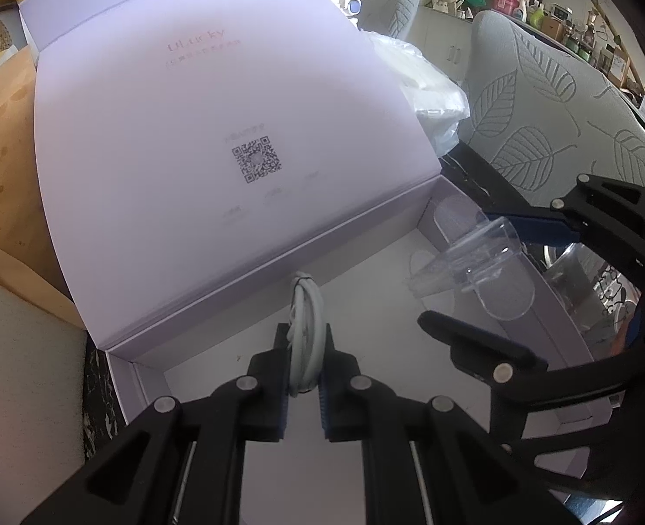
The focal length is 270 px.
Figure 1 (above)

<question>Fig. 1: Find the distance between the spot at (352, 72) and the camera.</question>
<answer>13.3 cm.</answer>
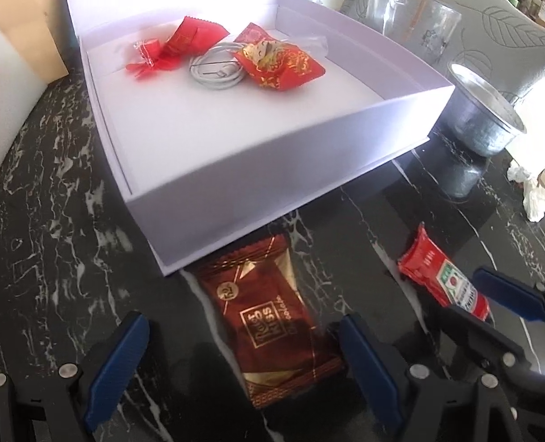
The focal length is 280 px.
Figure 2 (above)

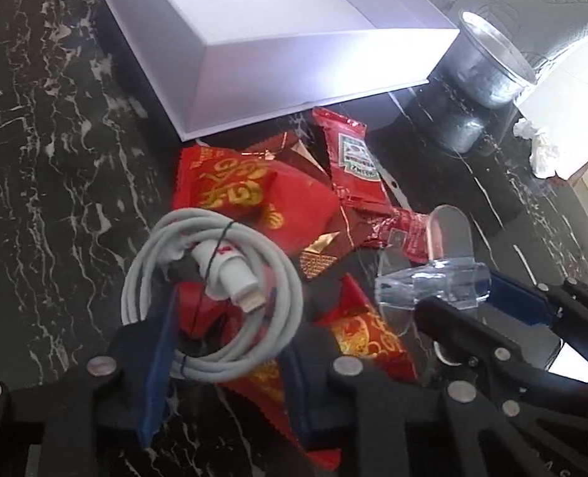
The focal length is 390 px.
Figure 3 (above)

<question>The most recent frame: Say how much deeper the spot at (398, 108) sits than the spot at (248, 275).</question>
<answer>15.7 cm.</answer>
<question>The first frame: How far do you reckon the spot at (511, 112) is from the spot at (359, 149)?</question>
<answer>35.9 cm.</answer>
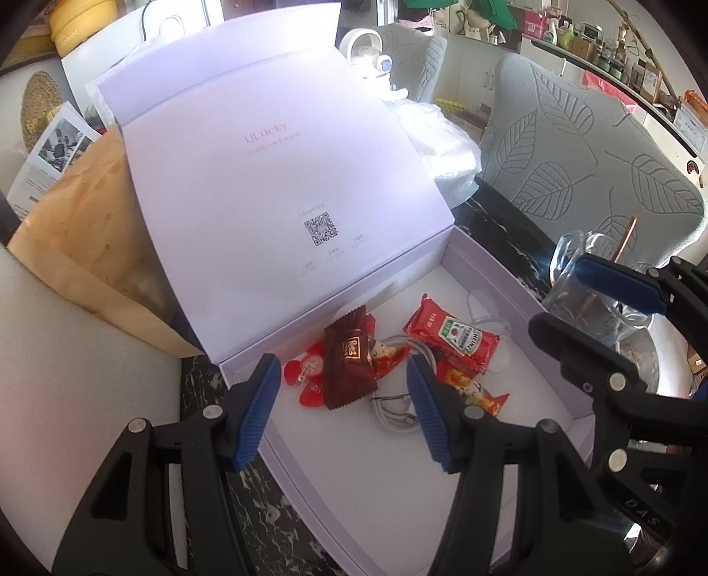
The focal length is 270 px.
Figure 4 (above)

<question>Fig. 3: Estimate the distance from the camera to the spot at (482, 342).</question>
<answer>14.2 cm.</answer>
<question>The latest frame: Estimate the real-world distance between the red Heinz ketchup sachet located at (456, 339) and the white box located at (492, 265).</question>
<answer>7.0 cm.</answer>
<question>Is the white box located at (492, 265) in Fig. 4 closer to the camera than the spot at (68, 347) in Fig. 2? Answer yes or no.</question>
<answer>No.</answer>
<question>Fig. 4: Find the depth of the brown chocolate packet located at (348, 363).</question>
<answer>16.8 cm.</answer>
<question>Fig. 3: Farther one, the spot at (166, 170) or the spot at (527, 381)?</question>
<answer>The spot at (166, 170).</answer>
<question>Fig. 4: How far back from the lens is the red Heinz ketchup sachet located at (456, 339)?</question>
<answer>19.3 cm.</answer>
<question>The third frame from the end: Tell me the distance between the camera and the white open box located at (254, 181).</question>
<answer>10.8 cm.</answer>
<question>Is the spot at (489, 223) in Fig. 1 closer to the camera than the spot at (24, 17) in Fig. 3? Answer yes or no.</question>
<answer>Yes.</answer>
